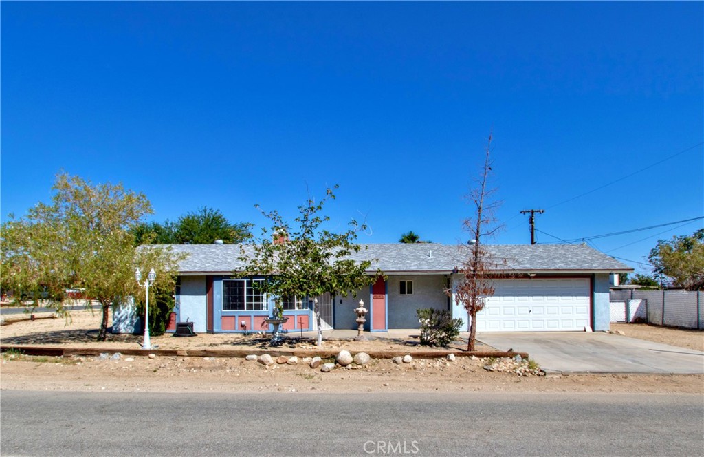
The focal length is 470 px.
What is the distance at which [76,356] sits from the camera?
13.2m

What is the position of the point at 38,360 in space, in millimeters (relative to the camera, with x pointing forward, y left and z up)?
(12867, 8664, -3642)

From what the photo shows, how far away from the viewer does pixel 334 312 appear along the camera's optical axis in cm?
2017

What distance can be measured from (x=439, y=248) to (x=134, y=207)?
26020mm

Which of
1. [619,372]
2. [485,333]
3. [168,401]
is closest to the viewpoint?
[168,401]

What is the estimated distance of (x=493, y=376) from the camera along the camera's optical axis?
11.0 metres

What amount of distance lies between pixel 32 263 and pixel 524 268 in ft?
59.6

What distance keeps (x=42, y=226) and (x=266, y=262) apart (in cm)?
885

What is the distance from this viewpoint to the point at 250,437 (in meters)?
6.18

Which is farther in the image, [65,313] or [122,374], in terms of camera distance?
[65,313]

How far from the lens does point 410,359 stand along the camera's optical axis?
1205cm

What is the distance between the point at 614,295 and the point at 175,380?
26.0m

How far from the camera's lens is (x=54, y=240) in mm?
15602

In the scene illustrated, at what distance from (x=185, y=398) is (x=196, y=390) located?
84 centimetres

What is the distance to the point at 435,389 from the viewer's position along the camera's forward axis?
951 cm

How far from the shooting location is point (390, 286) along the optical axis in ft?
67.0

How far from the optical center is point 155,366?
1215 centimetres

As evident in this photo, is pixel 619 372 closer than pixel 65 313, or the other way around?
pixel 619 372

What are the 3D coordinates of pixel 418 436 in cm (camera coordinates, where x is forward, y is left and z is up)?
(628, -90, -280)

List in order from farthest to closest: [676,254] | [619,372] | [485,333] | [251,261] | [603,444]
[676,254], [485,333], [251,261], [619,372], [603,444]

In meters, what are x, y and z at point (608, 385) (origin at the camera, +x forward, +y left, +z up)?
(10.12, -5.57, -3.40)

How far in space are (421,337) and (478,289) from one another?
285cm

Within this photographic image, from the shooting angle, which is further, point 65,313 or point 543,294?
point 543,294
